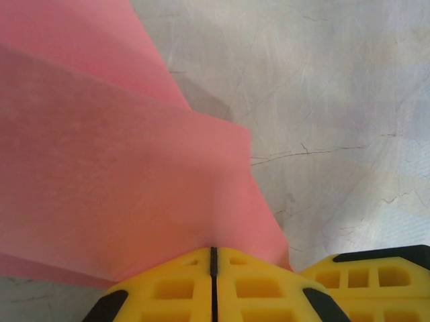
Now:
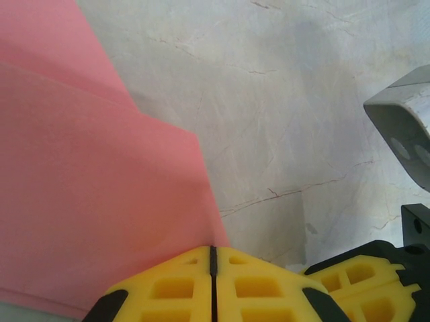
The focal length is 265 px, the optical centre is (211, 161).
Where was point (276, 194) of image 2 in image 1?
[307, 151]
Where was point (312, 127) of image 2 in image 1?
[349, 88]
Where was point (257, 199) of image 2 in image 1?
[290, 152]
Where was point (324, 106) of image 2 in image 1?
[364, 68]
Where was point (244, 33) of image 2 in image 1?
out of view
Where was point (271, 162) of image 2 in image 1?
[307, 116]
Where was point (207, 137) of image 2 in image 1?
[255, 79]
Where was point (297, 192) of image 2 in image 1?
[325, 152]
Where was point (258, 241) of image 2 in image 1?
[284, 194]
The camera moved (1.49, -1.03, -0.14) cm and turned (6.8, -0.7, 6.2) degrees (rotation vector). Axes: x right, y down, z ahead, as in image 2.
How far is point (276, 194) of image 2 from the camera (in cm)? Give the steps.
Match in image 1: (307, 151)
Lens distortion: small
With the camera's turn undone = (307, 151) rotated by (-6.8, 0.7, -6.2) degrees = (311, 172)
Shift in x = 311 − 276 = 35 px
Pixels from centre = 311 − 211 = 100 px
Depth = (focal length × move right − pixels from centre × move ahead) ÷ shift = (265 × 1.49 − 100 × (-0.14)) ÷ 35 = (394.85 − (-14)) ÷ 35 = 408.85 ÷ 35 = 11.7 cm
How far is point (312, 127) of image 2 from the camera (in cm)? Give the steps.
Match in image 1: (349, 88)
Lens distortion: small
With the camera's turn undone = (349, 88) rotated by (-6.8, 0.7, -6.2) degrees = (342, 106)
Shift in x = 342 − 312 = 30 px
Pixels from centre = 342 − 211 = 131 px
Depth = (focal length × move right − pixels from centre × move ahead) ÷ shift = (265 × 1.49 − 131 × (-0.14)) ÷ 30 = (394.85 − (-18.34)) ÷ 30 = 413.19 ÷ 30 = 13.8 cm
